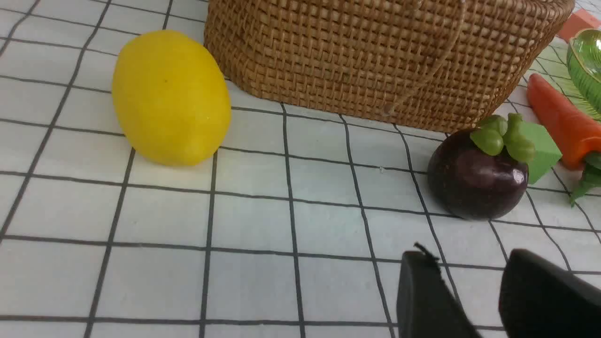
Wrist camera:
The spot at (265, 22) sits 28.2 cm from the camera.
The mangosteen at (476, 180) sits 26.7 cm from the camera.
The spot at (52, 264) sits 20.2 cm from the camera.
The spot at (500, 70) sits 30.8 cm from the camera.
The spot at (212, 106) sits 24.1 cm from the camera.
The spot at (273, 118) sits 32.4 cm from the camera.
